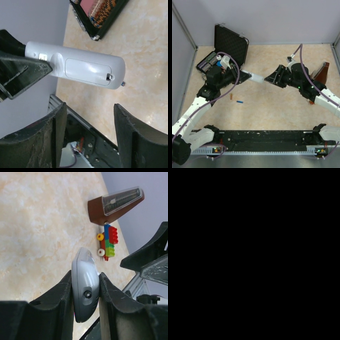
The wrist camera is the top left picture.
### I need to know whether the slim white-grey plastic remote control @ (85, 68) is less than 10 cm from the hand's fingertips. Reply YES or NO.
YES

